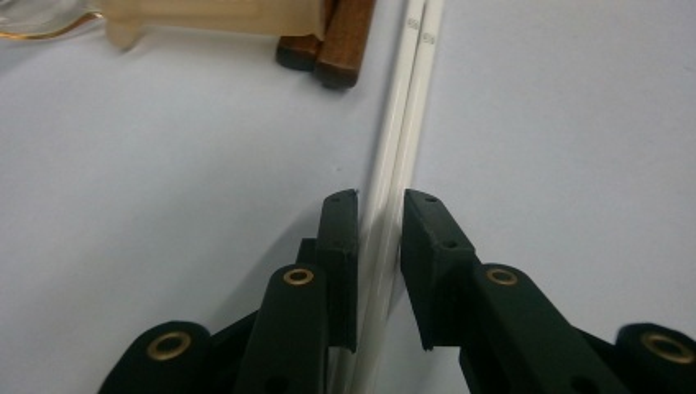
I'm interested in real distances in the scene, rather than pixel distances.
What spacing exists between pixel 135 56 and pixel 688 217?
0.22 meters

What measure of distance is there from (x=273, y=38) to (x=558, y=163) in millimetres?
123

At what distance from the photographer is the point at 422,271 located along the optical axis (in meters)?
0.08

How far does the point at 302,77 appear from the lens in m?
0.14

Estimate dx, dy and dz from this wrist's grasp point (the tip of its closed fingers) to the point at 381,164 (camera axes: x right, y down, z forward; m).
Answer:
(0.002, -0.019, 0.012)

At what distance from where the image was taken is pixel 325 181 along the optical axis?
0.403 ft

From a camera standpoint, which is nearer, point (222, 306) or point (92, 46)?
point (222, 306)

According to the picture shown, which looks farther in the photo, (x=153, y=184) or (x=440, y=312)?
(x=153, y=184)

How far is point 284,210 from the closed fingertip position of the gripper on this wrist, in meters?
0.03

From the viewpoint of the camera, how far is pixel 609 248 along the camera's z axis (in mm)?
125

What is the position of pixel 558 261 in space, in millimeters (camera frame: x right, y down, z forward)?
(72, 22, 121)

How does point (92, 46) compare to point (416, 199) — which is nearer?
point (416, 199)

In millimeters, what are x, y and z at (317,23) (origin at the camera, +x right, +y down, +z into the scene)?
(-11, -62, 126)

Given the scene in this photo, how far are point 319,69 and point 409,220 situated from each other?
0.225 feet

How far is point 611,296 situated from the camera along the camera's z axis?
118mm

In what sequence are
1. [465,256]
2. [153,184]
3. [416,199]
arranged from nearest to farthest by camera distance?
[465,256] → [416,199] → [153,184]

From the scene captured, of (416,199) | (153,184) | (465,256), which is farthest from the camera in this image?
(153,184)

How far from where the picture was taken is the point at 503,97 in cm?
14.8

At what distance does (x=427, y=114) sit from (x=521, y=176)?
0.139 feet

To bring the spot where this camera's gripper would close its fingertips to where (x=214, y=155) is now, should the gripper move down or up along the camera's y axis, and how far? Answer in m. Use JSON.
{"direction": "up", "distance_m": 0.022}

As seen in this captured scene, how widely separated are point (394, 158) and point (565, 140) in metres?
0.07

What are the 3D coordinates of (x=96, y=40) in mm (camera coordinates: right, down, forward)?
(-96, -60, 134)

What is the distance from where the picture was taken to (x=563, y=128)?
0.14 metres

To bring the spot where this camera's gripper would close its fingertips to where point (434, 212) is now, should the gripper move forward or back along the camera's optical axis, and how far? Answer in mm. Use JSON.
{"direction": "back", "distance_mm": 27}

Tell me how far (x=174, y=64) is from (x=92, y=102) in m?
0.03

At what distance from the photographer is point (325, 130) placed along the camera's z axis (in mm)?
131

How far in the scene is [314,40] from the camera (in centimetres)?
13.1
